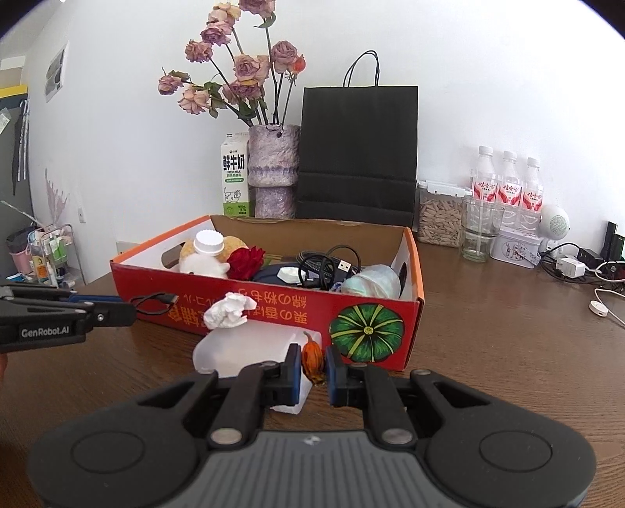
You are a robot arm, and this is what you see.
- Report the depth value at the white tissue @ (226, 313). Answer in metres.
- around 0.211 m
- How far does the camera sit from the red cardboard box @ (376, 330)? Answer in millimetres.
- around 222 mm
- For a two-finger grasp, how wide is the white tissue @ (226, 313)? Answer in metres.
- around 0.025 m
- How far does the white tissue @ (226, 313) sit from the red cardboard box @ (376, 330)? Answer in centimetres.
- around 11.6 cm
